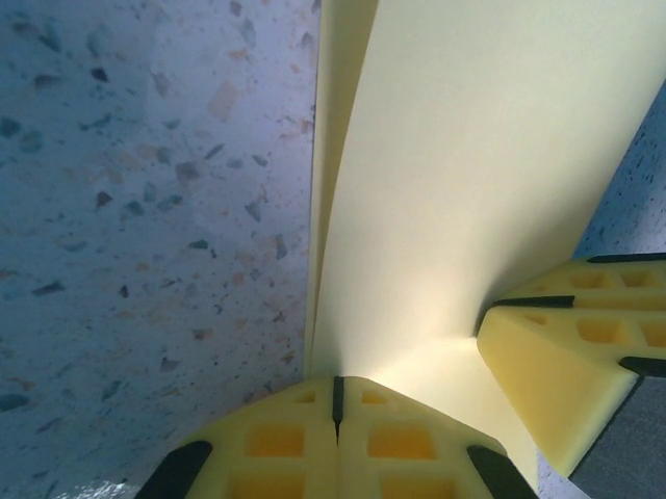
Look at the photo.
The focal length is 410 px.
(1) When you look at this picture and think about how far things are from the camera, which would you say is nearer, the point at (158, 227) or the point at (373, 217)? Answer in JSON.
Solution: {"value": "point at (158, 227)"}
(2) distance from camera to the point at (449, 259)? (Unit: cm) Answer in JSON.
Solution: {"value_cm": 10.2}
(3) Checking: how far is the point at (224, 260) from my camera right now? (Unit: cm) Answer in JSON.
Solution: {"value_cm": 6.7}
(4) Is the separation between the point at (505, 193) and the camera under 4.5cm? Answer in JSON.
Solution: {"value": false}
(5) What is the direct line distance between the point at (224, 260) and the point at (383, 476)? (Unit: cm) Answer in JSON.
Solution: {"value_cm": 4.1}
